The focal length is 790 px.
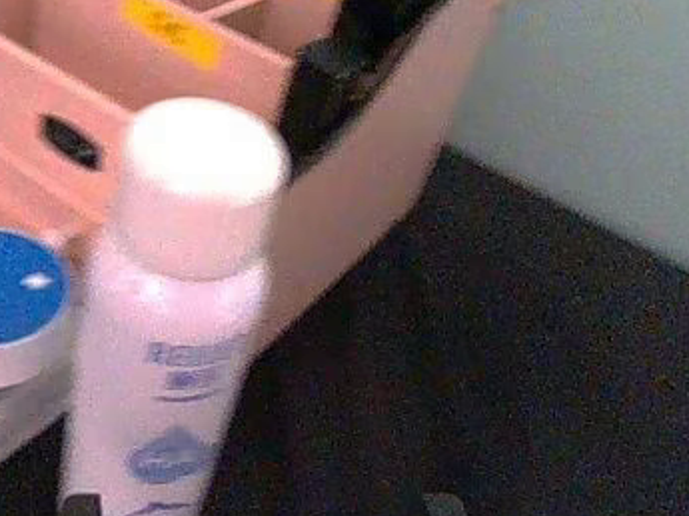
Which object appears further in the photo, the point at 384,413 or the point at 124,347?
the point at 384,413

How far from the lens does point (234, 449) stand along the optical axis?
0.938 ft

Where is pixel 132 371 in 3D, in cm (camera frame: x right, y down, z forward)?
(-4.9, 2.6, 17.9)

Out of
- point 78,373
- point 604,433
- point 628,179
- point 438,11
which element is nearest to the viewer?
point 78,373

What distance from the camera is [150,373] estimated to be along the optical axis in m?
0.179

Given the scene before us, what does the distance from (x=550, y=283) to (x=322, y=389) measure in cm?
15.2

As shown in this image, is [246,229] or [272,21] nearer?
[246,229]

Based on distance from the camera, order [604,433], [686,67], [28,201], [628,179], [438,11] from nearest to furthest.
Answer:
1. [438,11]
2. [28,201]
3. [604,433]
4. [686,67]
5. [628,179]

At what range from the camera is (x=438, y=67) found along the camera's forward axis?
322 millimetres

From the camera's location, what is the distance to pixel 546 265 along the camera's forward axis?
424 millimetres

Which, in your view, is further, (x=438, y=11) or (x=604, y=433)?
(x=604, y=433)

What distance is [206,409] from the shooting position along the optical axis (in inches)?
7.66

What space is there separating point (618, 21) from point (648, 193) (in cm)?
9.8

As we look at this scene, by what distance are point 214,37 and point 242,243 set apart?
0.156 m

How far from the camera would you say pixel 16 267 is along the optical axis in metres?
0.241

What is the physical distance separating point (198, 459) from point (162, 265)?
7.2cm

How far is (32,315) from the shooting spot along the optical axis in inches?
9.02

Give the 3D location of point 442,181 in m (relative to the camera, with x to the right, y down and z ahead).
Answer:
(0.054, -0.043, 0.459)

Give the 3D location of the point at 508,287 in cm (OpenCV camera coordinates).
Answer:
(7.8, 1.4, 40.0)

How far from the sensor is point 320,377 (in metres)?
0.322

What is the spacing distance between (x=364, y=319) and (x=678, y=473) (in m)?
0.141

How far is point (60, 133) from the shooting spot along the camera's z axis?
278mm

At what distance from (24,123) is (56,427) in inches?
4.52
